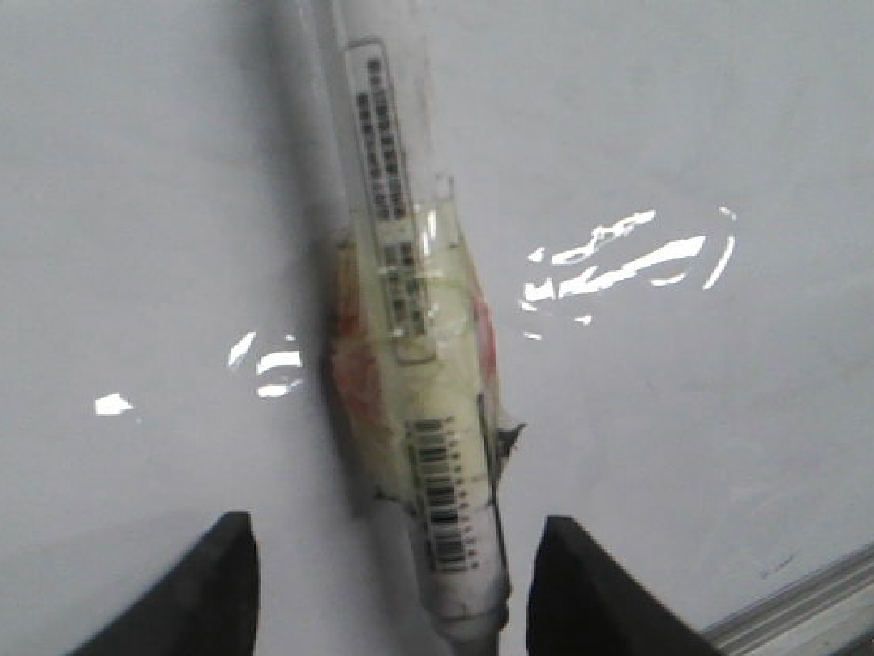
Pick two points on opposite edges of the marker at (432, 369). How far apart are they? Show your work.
Physical span ≈ 2.6 cm
Opposite edges: (338, 391), (493, 355)
Span in pixels = √((493 − 338)² + (391 − 355)²) = 159 px
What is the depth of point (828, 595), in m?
0.186
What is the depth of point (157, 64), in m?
0.123
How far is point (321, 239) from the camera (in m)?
0.135
